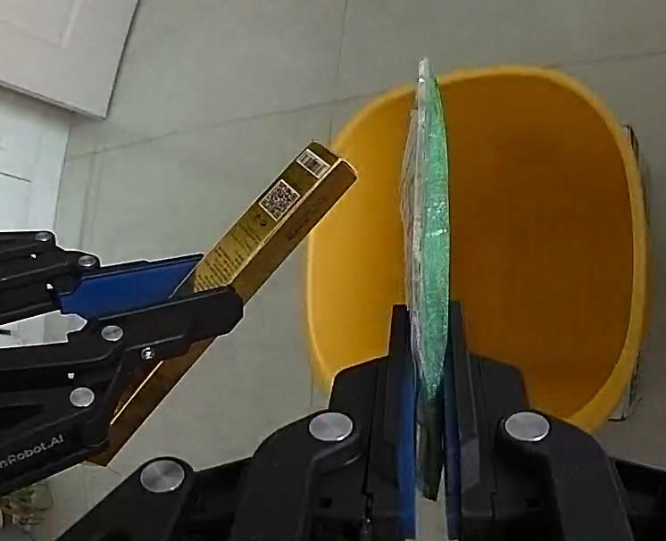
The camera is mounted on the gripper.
Compared with the spot at (x=58, y=503), is the spot at (x=124, y=337) closer to the camera? Yes or no? -> Yes.
Of the spot at (x=135, y=324) and the spot at (x=113, y=48), which has the smaller depth? -> The spot at (x=135, y=324).
Camera-to-spot at (x=455, y=261) range? -> About 49.5 centimeters.
What distance separates the spot at (x=145, y=433) from the camera? -> About 110.2 centimeters.
How far is the spot at (x=177, y=139) from me, looking through this camera? -> About 111.9 centimeters.
